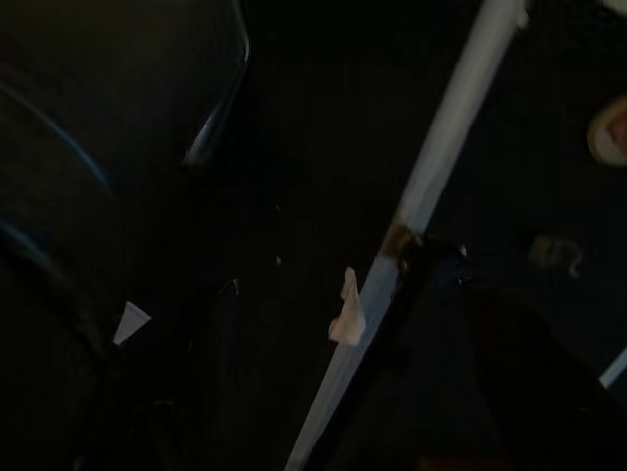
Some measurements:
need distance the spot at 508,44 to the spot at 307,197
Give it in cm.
27.8 cm
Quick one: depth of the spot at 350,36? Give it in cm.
43.8 cm
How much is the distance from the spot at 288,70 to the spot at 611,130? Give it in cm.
36.9 cm
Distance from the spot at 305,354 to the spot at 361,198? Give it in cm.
25.5 cm
